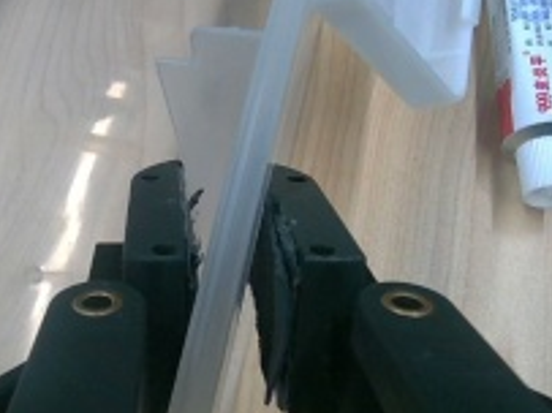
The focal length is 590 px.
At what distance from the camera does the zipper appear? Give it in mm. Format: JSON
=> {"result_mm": null}
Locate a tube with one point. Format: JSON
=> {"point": [539, 31]}
